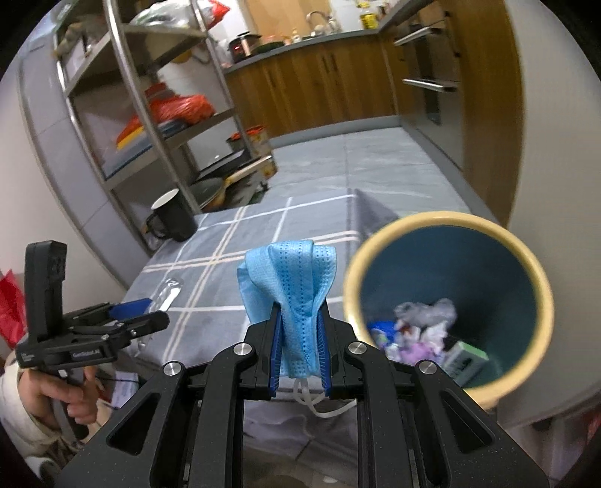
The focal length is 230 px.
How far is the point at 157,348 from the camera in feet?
0.960

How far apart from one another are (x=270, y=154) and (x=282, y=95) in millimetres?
634

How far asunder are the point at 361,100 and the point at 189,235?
5.069ft

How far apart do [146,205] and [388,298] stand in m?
0.973

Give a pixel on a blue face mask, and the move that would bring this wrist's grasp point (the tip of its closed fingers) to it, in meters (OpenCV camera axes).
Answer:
[291,297], offset (-0.006, -0.012, -0.017)

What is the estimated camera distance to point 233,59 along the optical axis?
53.66 inches

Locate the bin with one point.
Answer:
(533, 270)

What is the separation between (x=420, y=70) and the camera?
0.674 m

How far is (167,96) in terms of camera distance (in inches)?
27.20

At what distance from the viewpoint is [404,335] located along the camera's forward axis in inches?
13.99

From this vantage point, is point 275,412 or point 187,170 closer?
point 275,412

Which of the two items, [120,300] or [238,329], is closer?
[238,329]

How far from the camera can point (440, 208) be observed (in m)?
0.693

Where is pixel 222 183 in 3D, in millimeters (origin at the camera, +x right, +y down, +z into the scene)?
(-291, -238, 794)

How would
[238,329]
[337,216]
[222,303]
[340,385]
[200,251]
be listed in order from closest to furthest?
1. [340,385]
2. [238,329]
3. [222,303]
4. [337,216]
5. [200,251]

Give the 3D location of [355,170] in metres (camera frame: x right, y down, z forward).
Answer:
(0.267, -0.383, 1.071)

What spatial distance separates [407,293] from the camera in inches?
14.45

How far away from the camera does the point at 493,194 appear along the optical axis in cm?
44.0

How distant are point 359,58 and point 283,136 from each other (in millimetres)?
872
